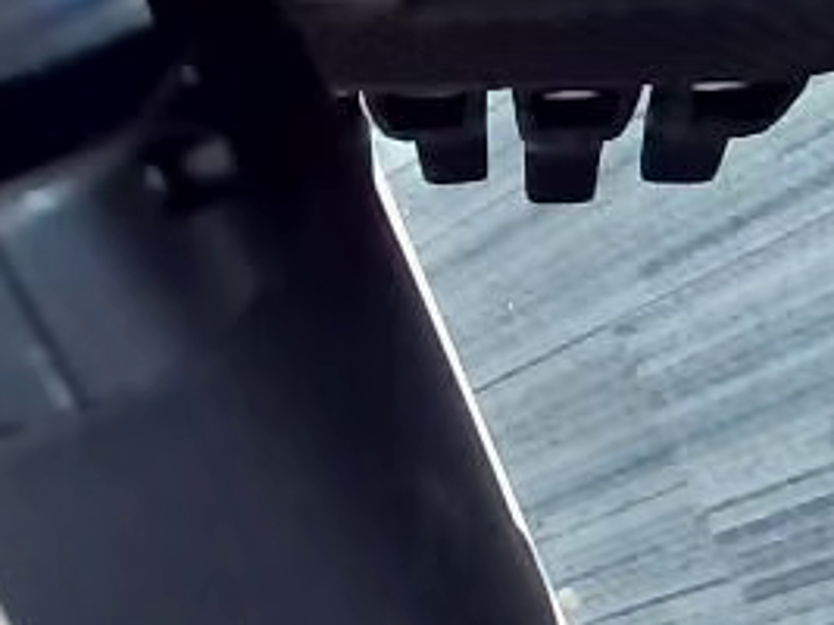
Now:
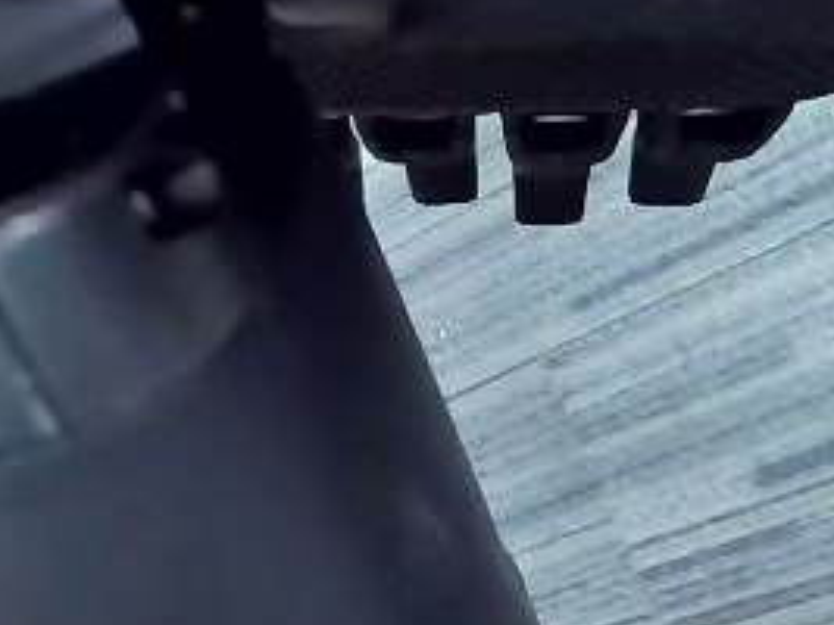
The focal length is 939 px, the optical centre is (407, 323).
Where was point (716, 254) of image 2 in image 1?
[789, 213]
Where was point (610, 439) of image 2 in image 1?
[684, 403]
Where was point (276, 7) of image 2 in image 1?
on the gripper
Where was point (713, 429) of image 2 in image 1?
[790, 389]
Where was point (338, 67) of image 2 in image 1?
on the gripper
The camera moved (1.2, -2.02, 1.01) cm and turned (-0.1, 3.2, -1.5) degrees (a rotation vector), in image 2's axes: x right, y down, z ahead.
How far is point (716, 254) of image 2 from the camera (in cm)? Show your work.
Same point in image 1: (789, 213)
Lens distortion: small
Corrected for the turn = (789, 213) rotated by (0.1, -3.2, 1.5) degrees = (732, 223)
Parallax in y = 223 - 254 = -31 px
Pixels from centre = 223 - 323 = -100 px
Depth = (focal length * move down - pixels from centre * move ahead) / parallax = (939 * (-2.02) - (-100) * 1.01) / (-31) = (-1896.78 - (-101)) / (-31) = -1795.78 / (-31) = 57.9 cm
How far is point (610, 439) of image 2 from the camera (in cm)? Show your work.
Same point in image 1: (684, 403)
Lens distortion: small
Corrected for the turn = (684, 403) rotated by (0.1, -3.2, 1.5) degrees = (626, 407)
Parallax in y = 407 - 439 = -32 px
Pixels from centre = 407 - 323 = 84 px
Depth = (focal length * move down - pixels from centre * move ahead) / parallax = (939 * (-2.02) - 84 * 1.01) / (-32) = (-1896.78 - 84.84) / (-32) = -1981.62 / (-32) = 61.9 cm
